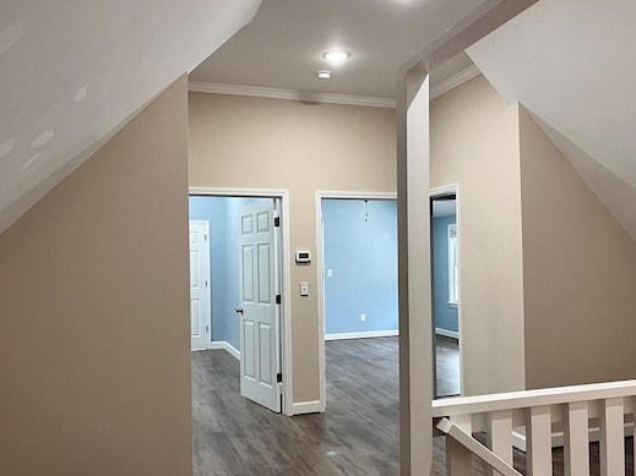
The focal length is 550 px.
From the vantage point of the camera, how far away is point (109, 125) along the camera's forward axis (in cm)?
274

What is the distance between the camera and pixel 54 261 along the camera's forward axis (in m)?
3.08

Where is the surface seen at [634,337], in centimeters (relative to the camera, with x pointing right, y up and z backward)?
(247, -78, -425)

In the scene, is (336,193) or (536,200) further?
(336,193)

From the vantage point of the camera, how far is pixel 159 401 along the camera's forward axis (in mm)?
3210

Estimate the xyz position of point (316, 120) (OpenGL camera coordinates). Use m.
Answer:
(-0.01, 1.09, -5.17)

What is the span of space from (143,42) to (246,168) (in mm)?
3036

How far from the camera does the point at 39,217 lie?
306 centimetres

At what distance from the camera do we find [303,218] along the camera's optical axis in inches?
201

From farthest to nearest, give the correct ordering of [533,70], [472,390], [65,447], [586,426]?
[472,390], [533,70], [65,447], [586,426]

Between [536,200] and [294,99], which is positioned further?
[294,99]

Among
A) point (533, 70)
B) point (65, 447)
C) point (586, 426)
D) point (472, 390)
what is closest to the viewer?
point (586, 426)

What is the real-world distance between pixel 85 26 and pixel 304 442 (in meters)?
3.65

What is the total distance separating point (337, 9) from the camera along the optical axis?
3.31 meters

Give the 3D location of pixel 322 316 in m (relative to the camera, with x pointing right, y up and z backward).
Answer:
(0.05, -0.75, -5.23)

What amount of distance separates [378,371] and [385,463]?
311 cm

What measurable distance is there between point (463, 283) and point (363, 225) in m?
5.23

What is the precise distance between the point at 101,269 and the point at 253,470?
66.8 inches

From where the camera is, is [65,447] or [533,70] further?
[533,70]

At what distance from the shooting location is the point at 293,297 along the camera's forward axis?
16.5ft

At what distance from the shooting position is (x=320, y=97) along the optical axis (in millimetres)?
5165

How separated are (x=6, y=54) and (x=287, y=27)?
2750mm

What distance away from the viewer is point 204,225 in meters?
8.90
